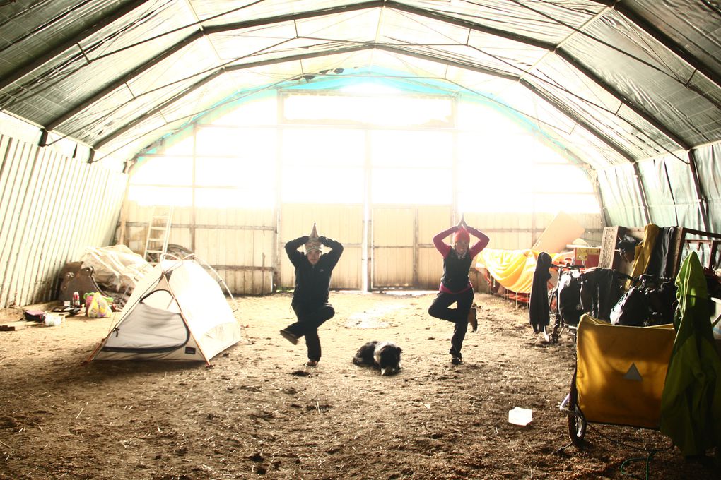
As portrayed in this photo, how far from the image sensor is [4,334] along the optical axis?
6.67 m

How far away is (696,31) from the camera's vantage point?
5.76m

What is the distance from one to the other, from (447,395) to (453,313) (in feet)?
4.33

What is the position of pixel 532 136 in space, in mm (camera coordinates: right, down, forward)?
(4266, -2567, 12258)

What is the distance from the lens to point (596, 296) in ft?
17.2

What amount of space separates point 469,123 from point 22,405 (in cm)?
1072

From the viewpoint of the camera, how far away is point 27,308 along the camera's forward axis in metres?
8.20

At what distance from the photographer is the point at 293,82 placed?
11805 mm

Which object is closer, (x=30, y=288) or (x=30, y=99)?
(x=30, y=99)

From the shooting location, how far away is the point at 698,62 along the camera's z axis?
247 inches

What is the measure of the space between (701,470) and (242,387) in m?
3.61

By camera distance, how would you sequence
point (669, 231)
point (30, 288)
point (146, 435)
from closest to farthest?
point (146, 435) < point (669, 231) < point (30, 288)

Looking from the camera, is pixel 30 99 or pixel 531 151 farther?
pixel 531 151

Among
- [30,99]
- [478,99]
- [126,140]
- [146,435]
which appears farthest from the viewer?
[478,99]

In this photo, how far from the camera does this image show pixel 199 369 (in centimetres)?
529

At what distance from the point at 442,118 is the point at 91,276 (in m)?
8.47

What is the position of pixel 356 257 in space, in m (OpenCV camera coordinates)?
(-0.09, 0.42, 12.07)

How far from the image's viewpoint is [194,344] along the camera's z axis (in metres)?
5.51

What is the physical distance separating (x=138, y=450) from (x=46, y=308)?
6453 millimetres

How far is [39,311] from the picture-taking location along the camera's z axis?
25.6 ft

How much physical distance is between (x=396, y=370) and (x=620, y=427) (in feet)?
7.07

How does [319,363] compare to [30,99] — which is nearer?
[319,363]

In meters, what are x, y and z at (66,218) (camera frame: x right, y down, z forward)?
(-5.42, -0.40, 9.11)
